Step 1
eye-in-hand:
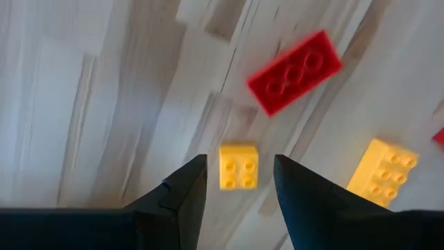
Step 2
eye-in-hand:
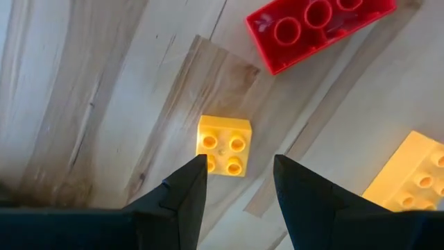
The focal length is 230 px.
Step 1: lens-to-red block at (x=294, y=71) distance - 164 millimeters
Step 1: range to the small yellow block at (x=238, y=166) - 187 millimeters
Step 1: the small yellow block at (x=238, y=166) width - 33 millimeters
